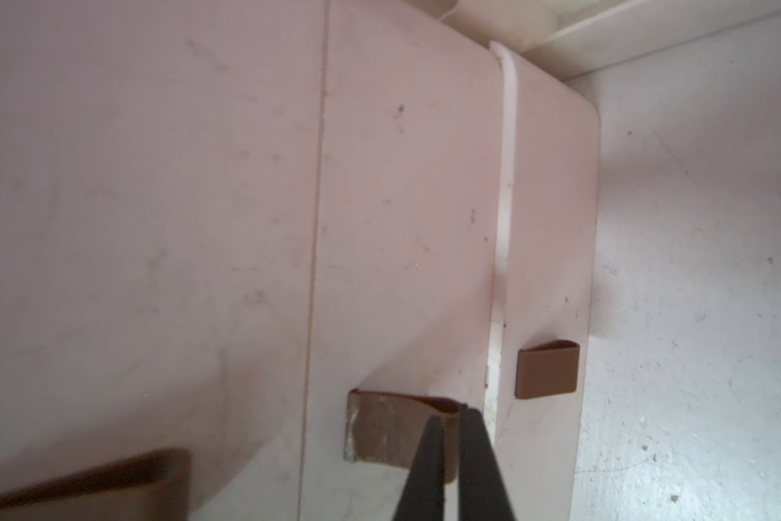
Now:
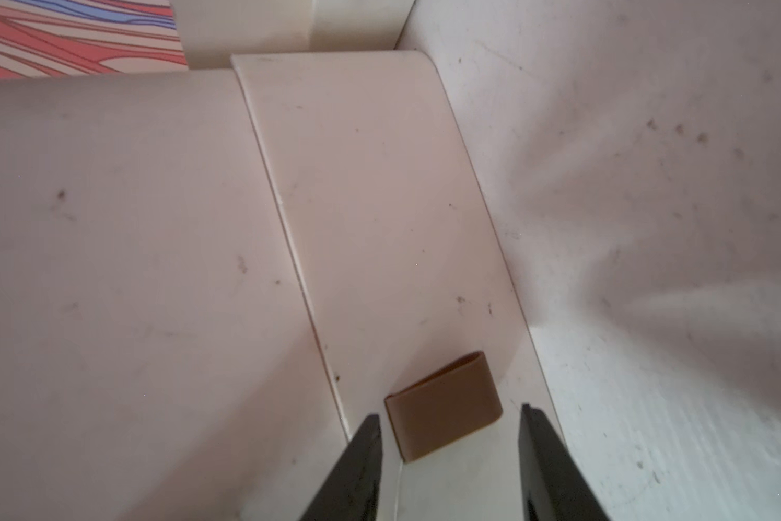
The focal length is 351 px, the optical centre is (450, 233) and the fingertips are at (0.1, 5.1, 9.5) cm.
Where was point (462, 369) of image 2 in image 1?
[566, 350]
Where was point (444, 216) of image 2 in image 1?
[576, 237]
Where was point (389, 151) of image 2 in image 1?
[565, 174]
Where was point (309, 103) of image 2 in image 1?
[539, 114]
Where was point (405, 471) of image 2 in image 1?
[514, 404]
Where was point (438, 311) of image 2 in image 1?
[555, 302]
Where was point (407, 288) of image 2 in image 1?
[547, 279]
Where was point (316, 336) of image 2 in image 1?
[493, 289]
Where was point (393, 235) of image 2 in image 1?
[551, 237]
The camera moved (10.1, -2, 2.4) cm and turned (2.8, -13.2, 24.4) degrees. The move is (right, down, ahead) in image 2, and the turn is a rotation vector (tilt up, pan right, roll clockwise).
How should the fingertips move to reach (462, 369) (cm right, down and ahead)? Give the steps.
In image 1: (566, 350)
Lens distortion: small
Without the rotation = (566, 350) rotated by (-2.8, 13.2, -24.4) degrees = (715, 300)
Disparity in x = 715 - 462 = 253 px
Pixels from centre = 715 - 450 = 265 px
Depth = (focal length * move right - pixels from centre * move ahead) / disparity = (351 * 10.1 - 265 * 2.4) / 253 = (3545.1 - 636) / 253 = 2909.1 / 253 = 11.5 cm
Right of the camera: about 0.4 cm
Down from the camera: about 4.2 cm
Offset = (right, down, depth) - fingertips = (0.4, 4.2, 11.5) - (0.1, 5.1, 9.5) = (0.3, -0.9, 2.0) cm
Between the fingers? no
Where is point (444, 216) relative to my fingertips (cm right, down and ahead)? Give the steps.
In image 1: (576, 237)
Lens distortion: small
Without the rotation = (576, 237) rotated by (-2.8, 13.2, -24.4) degrees = (667, 178)
Disparity in x = 667 - 444 = 223 px
Pixels from centre = 667 - 450 = 217 px
Depth = (focal length * move right - pixels from centre * move ahead) / disparity = (351 * 10.1 - 217 * 2.4) / 223 = (3545.1 - 520.8) / 223 = 3024.3 / 223 = 13.6 cm
Right of the camera = (x - centre x) * depth / focal length = (444 - 450) * 13.6 / 351 = -0.2 cm
Down from the camera = (y - centre y) * depth / focal length = (216 - 233) * 13.6 / 351 = -0.7 cm
Offset = (right, down, depth) - fingertips = (-0.2, -0.7, 13.6) - (0.1, 5.1, 9.5) = (-0.3, -5.8, 4.1) cm
Between the fingers? no
